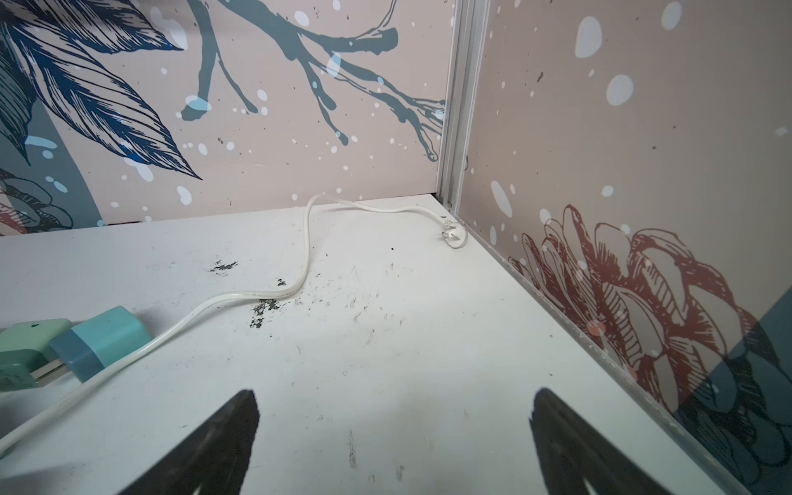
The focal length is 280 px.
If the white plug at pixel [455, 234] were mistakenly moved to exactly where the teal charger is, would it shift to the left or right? Left.
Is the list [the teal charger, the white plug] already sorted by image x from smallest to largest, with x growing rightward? Yes.
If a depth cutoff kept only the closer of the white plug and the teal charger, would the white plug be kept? No.
